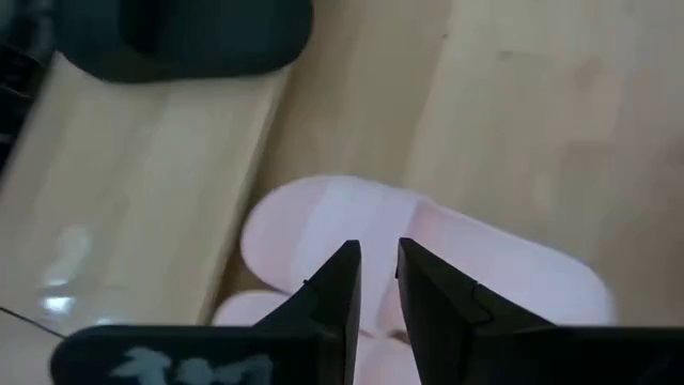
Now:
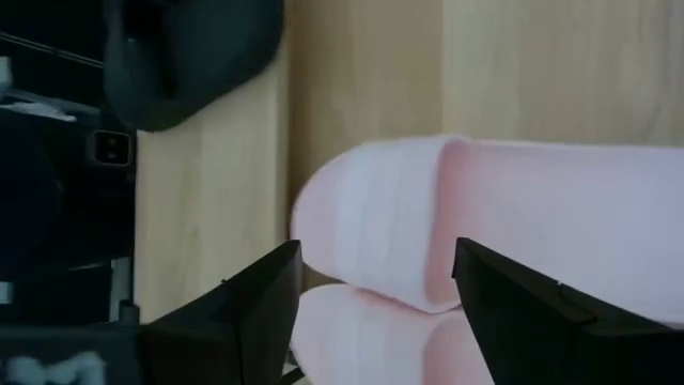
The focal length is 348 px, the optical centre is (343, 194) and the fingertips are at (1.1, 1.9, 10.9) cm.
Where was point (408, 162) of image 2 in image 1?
[386, 206]
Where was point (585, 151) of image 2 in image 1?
[513, 239]
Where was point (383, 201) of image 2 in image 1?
[358, 232]
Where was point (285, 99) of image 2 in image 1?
[276, 109]
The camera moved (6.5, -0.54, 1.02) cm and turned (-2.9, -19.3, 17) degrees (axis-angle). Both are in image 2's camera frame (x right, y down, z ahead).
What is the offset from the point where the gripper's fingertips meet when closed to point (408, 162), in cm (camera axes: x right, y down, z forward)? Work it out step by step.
Match in image 1: (386, 206)
Lens distortion: small
With the camera's turn undone = (386, 206) rotated by (2.9, 19.3, -17) degrees = (513, 156)
Disparity in x = 513 - 408 = 105 px
Pixels from centre = 513 - 343 = 170 px
Depth = (focal length · move right - pixels from centre · move ahead) / disparity = (348 · 6.5 - 170 · 1.02) / 105 = (2262 - 173.4) / 105 = 2088.6 / 105 = 19.9 cm
Right of the camera = (x - centre x) · depth / focal length = (408 - 343) · 19.9 / 348 = 3.7 cm
Down from the camera = (y - centre y) · depth / focal length = (162 - 194) · 19.9 / 348 = -1.8 cm
From the fingertips = (right, down, depth) - fingertips = (3.7, -1.8, 19.9) - (1.1, 1.9, 10.9) = (2.6, -3.7, 9.0) cm
Is that point where the fingertips would close? no
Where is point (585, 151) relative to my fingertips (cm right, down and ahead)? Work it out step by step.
Match in image 1: (513, 239)
Lens distortion: small
With the camera's turn undone = (513, 239) rotated by (2.9, 19.3, -17) degrees = (698, 145)
Disparity in x = 698 - 585 = 113 px
Pixels from centre = 698 - 343 = 355 px
Depth = (focal length · move right - pixels from centre · move ahead) / disparity = (348 · 6.5 - 355 · 1.02) / 113 = (2262 - 362.1) / 113 = 1899.9 / 113 = 16.8 cm
Right of the camera = (x - centre x) · depth / focal length = (585 - 343) · 16.8 / 348 = 11.7 cm
Down from the camera = (y - centre y) · depth / focal length = (151 - 194) · 16.8 / 348 = -2.1 cm
From the fingertips = (right, down, depth) - fingertips = (11.7, -2.1, 16.8) - (1.1, 1.9, 10.9) = (10.6, -4.0, 5.9) cm
Is that point where the fingertips would close? no
